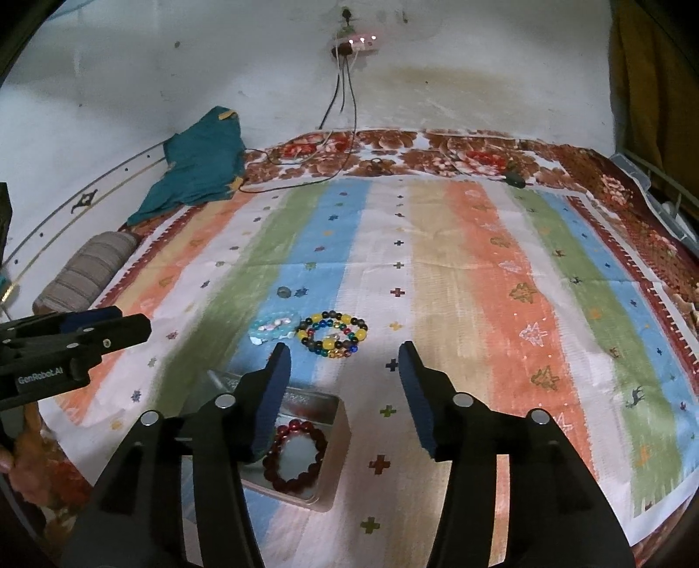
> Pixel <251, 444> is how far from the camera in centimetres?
6.3 cm.
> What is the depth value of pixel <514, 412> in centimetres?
21.8 cm.
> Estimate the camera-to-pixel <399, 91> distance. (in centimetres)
79.2 cm.
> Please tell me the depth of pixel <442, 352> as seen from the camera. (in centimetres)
28.9 cm.
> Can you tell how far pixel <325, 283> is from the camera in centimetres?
40.6 cm.
